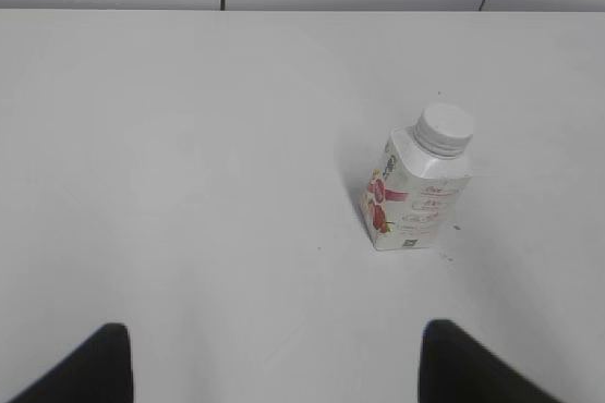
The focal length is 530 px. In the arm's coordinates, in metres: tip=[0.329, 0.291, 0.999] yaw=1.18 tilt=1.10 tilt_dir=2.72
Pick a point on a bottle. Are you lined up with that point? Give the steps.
Bottle: at (415, 191)
Spot straight below the gripper: below the image
Error right in the image ≈ 0.111 m
Error up in the image ≈ 0.204 m
Image right, in the arm's axes = (cos(yaw), sin(yaw)) = (cos(1.18), sin(1.18)) = (0.381, 0.925)
Image up, in the arm's axes = (-sin(yaw), cos(yaw)) = (-0.925, 0.381)
Move = error right · image right + error up · image up = 0.111 · (0.381, 0.925) + 0.204 · (-0.925, 0.381) = (-0.146, 0.180) m
New position = tip + move = (0.329, 0.291) + (-0.146, 0.180) = (0.183, 0.471) m
Length of the move = √((-0.146)² + 0.180²) = 0.232 m
Lined up (within 0.02 m)? 0.232 ≥ 0.02, so no
